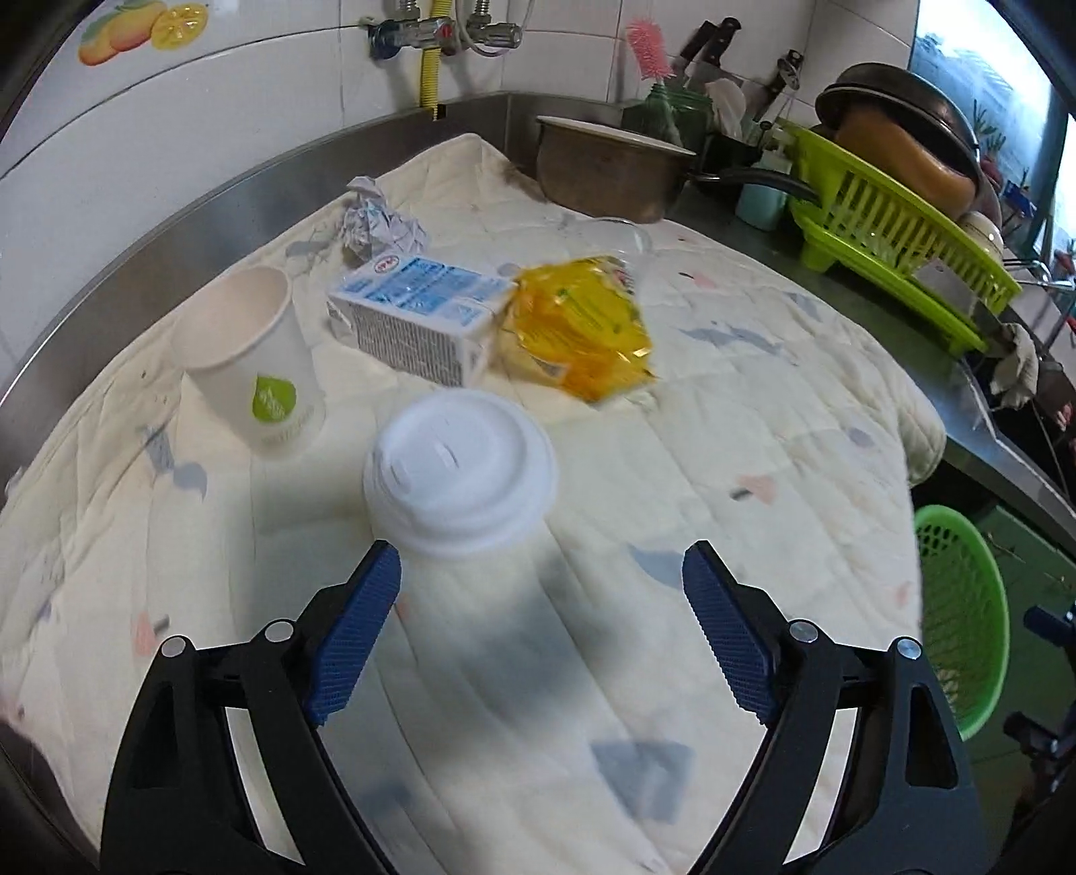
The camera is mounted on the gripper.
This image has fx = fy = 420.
Prompt: If the yellow packet seen at (573, 314) is struck on the side facing toward the white paper cup, which way does it get knocked from the camera's view, left or right?
Response: right

Prompt: A tool is carried from the yellow packet seen at (573, 314) straight over to the white paper cup. Does it head right or left in the picture?
Response: left

